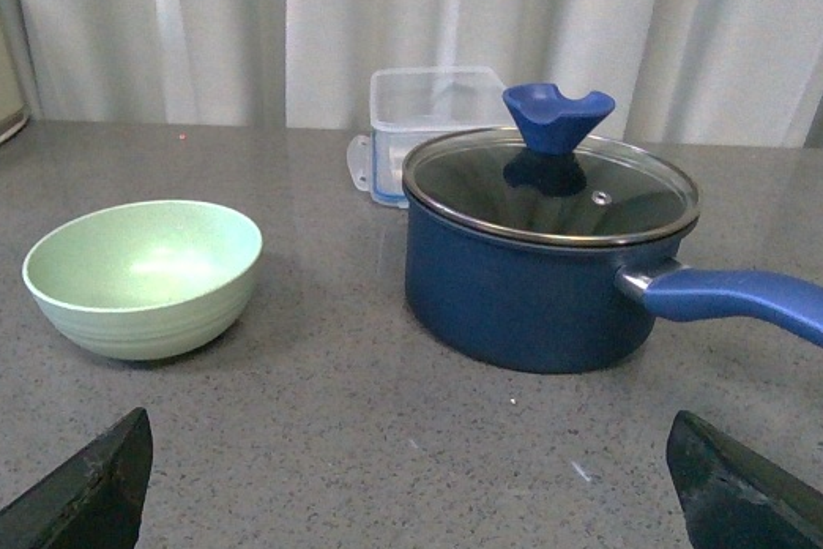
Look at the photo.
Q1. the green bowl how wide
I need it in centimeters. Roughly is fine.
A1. Roughly 12 centimetres.

